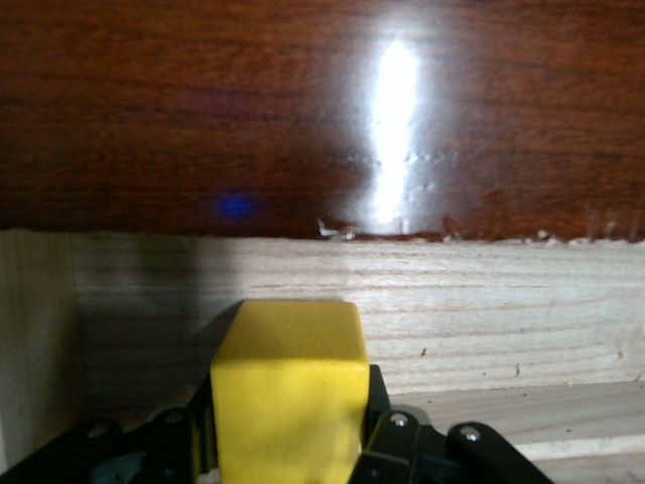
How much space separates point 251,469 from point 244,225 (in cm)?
8.7

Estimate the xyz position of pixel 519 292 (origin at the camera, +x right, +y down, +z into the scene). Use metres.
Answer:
(0.094, 0.024, 0.188)

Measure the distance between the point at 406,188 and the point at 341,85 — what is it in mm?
28

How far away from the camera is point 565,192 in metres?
0.098

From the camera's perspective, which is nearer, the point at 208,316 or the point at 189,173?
the point at 189,173

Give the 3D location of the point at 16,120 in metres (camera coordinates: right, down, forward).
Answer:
(-0.062, -0.025, 0.078)

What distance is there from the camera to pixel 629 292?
19.9 cm

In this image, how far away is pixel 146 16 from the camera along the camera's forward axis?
0.078 m

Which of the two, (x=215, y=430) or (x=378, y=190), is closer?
(x=378, y=190)

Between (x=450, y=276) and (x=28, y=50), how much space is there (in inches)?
6.49

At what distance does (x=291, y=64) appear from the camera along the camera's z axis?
8.3 centimetres

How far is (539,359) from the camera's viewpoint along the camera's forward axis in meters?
0.197

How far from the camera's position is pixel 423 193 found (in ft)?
0.304

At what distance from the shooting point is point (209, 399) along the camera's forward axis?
0.429ft

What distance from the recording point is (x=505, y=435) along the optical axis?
0.549ft

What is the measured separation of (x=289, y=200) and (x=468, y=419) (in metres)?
0.145

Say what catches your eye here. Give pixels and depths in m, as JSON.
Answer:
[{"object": "yellow block", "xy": [290, 394], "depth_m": 0.123}]

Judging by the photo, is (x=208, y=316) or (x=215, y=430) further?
(x=208, y=316)
